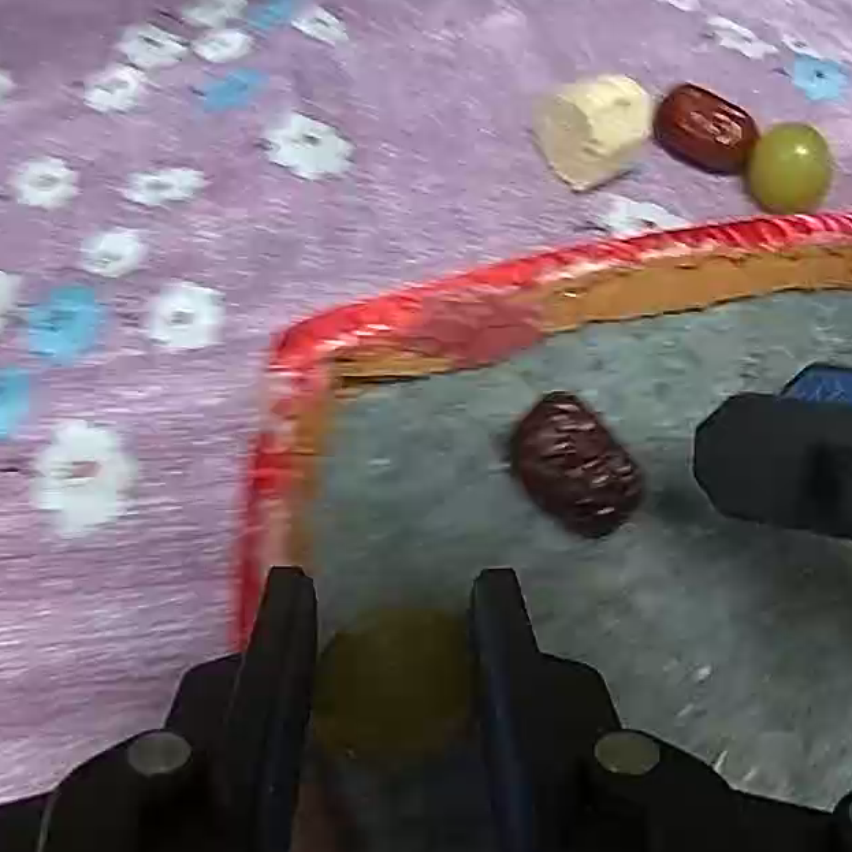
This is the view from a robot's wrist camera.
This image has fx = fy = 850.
right or left: to end up in the horizontal centre of the frame, which way does the green grape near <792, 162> move? Left
Imagine someone sliding the green grape over to the purple flowered cloth near <237, 81>. Right or left, in the image? Left
hey, quick one: which side does the dark date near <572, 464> need to scoot toward to be centred horizontally in the picture? Left
On screen, relative to the dark date, is the purple flowered cloth near <237, 81> up or down? Up
Please say whether the dark date is narrow enough for gripper fingers that open to 2 inches. Yes
Which way in the image, up or down, should the robot move the dark date to put it at the green grape? Up
Does sliding the purple flowered cloth near <237, 81> across to the dark date bring it closer to the camera or take it farther from the camera? Closer
